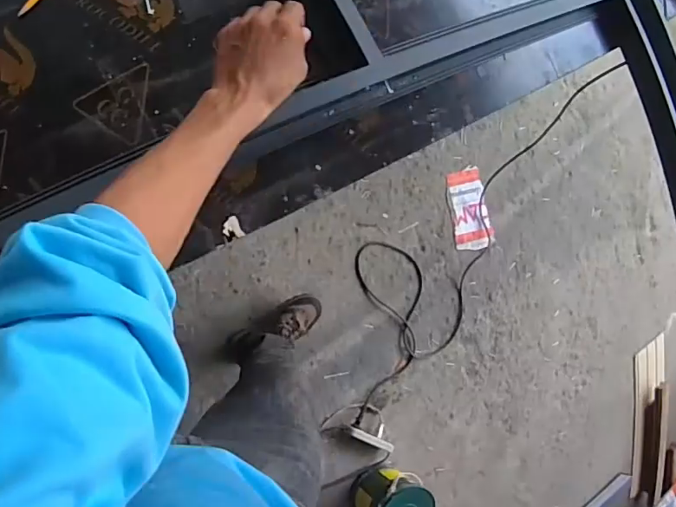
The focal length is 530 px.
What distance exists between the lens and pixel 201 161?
34.0 centimetres

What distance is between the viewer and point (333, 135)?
583 mm

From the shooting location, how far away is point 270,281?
1328 mm

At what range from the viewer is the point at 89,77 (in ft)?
1.605

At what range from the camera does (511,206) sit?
5.332 feet

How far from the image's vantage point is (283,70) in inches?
16.64

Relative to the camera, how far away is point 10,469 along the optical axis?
142mm

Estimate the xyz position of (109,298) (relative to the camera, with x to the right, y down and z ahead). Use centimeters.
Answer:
(-10.2, 2.1, 22.4)

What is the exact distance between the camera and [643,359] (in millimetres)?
1878

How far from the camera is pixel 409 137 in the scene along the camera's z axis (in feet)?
2.067

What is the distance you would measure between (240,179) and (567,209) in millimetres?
1497

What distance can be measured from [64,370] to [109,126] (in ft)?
1.237

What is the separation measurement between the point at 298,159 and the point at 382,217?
2.930 feet

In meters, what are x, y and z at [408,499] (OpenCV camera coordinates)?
(0.211, 0.590, 1.214)

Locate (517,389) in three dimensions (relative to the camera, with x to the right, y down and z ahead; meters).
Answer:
(0.604, 0.421, 1.620)
